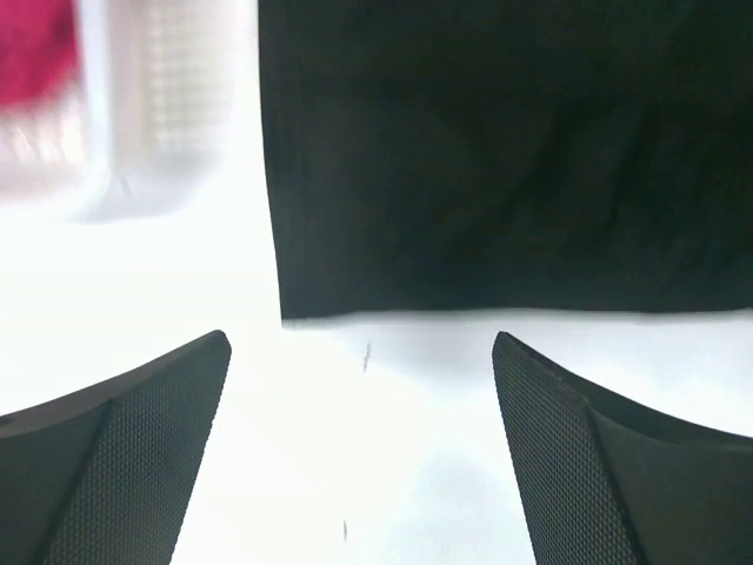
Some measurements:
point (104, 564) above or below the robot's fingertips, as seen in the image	below
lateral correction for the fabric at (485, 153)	right
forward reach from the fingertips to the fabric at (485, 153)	17.2 cm
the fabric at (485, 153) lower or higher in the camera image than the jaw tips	higher
